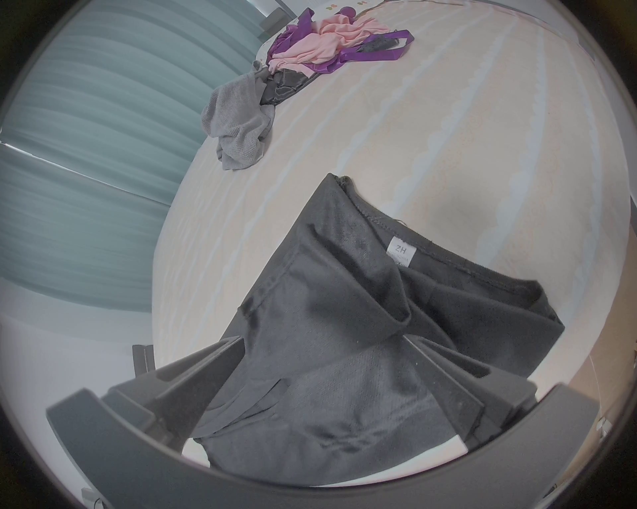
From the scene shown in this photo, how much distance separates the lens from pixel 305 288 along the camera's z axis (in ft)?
0.477

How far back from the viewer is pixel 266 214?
221 mm

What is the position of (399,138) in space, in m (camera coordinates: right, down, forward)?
(0.079, -0.113, 0.137)

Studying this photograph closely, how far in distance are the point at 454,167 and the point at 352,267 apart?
0.118 m

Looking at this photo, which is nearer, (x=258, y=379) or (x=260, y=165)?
(x=258, y=379)

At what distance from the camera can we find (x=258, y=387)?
16.0cm

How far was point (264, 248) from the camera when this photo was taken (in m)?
0.206

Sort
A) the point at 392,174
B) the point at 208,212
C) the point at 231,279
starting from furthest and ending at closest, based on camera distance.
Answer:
the point at 208,212 → the point at 231,279 → the point at 392,174

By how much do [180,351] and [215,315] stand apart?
266mm

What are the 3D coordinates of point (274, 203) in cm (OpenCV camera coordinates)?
(-5.7, -6.7, 21.6)

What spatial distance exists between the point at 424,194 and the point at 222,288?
0.947ft

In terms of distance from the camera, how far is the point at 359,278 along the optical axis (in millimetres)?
127

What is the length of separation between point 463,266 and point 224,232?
1.076ft

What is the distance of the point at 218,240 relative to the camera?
11.48 inches

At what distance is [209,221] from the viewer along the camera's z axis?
347 millimetres

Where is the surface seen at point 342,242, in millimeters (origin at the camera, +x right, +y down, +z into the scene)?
(21, -11, 146)

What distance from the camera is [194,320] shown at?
29.9 centimetres

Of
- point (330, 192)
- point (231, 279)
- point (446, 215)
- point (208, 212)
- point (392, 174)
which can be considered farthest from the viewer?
point (208, 212)

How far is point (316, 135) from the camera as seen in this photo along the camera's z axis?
0.669ft

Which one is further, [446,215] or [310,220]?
[310,220]

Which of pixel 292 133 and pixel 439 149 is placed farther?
pixel 292 133

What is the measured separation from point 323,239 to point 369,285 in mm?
58

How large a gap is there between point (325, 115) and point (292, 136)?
0.062 m
